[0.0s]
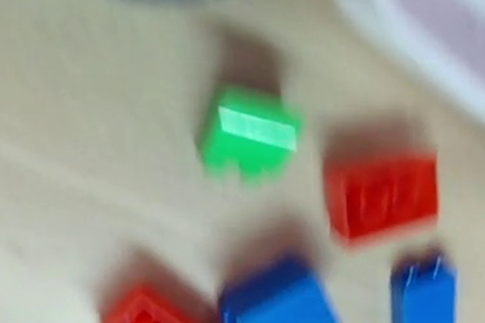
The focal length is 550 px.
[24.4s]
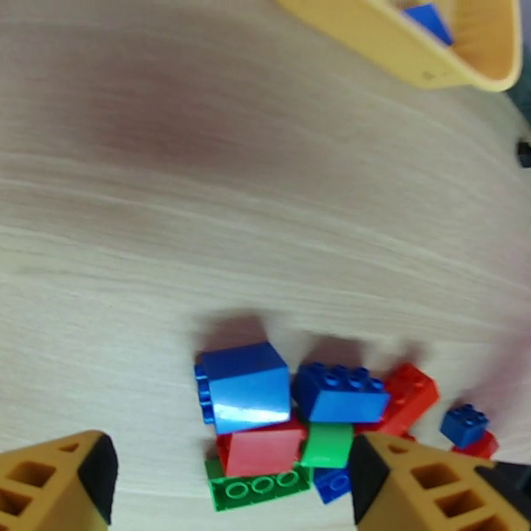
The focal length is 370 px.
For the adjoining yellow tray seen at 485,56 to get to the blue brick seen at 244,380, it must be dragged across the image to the left.
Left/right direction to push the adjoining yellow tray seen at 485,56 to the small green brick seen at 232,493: left.
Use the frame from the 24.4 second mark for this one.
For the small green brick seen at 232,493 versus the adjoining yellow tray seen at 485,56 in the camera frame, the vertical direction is down.
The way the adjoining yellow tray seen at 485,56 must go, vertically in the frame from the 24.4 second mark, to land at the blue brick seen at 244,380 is down.
